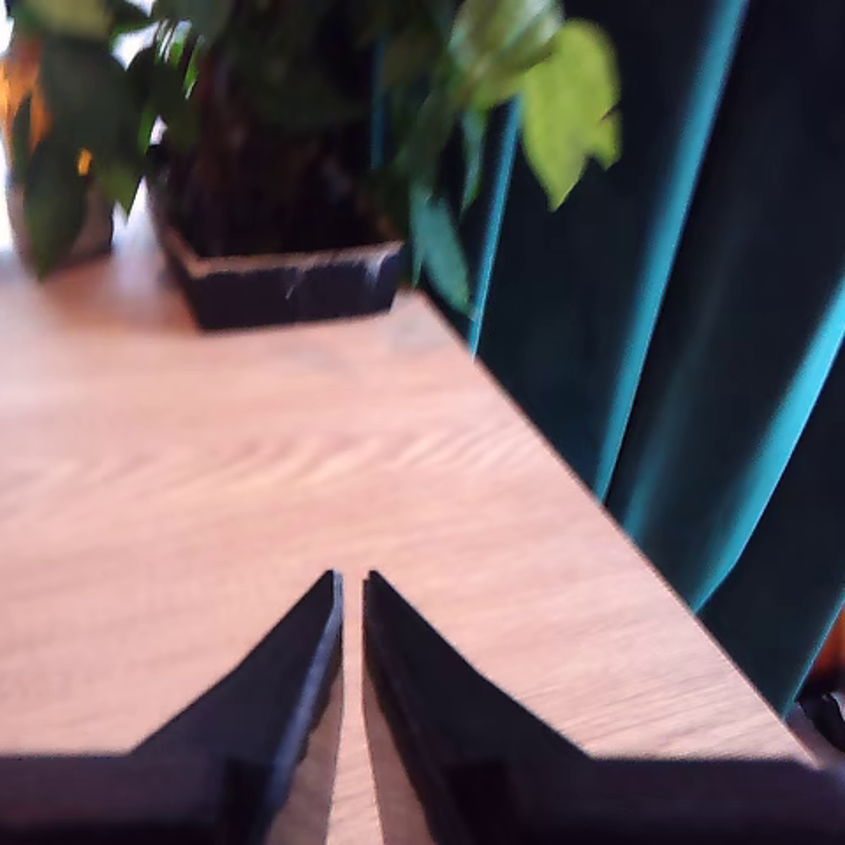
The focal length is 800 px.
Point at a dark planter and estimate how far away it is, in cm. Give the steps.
Pixel: (240, 291)
Endpoints: (167, 257), (390, 302)
Span in pixels = sqrt((390 - 167)**2 + (302 - 257)**2) = 227 px
Physical span ~ 12.8 cm
Distance from the camera = focal length * physical span / span in pixels = 800 * 12.8 / 227 = 45.1 cm
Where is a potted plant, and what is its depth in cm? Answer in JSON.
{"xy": [314, 118], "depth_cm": 43.1}
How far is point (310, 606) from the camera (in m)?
0.114
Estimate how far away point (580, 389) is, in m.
0.693
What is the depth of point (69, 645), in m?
0.266
